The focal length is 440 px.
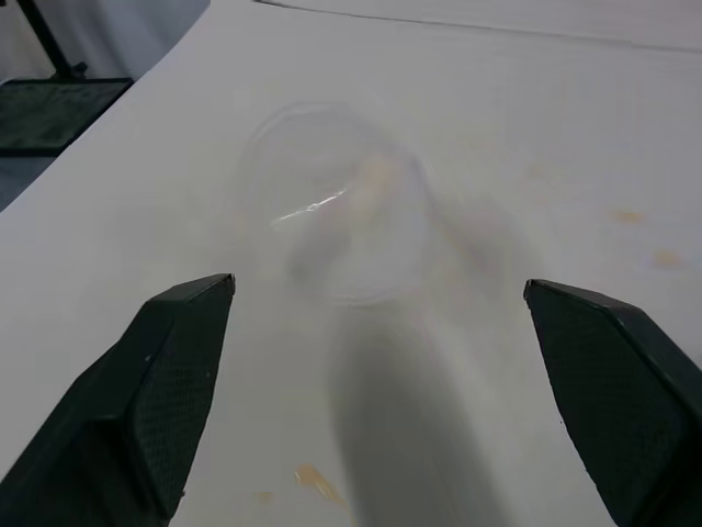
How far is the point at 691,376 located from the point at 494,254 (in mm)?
93

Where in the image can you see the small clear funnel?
(335, 203)

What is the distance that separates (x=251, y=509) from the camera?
102 millimetres

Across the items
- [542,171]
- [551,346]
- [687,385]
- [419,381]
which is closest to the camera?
[687,385]

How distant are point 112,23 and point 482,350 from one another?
1.044m

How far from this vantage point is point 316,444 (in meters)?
0.115

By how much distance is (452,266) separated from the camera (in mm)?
151

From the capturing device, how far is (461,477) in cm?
10.9

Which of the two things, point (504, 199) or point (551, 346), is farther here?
point (504, 199)

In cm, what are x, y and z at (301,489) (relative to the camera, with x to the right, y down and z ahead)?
(-1.2, 5.6, 10.7)

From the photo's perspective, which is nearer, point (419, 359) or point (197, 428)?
point (197, 428)

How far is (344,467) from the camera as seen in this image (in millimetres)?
112

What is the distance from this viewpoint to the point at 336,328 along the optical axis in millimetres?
136

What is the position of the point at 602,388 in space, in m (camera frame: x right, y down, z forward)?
(0.043, 0.021, 0.073)

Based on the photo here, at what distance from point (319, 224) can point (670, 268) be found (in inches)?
4.93

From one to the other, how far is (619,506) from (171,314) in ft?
0.258

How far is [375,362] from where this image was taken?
0.130m

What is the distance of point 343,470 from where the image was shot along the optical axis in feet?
0.364
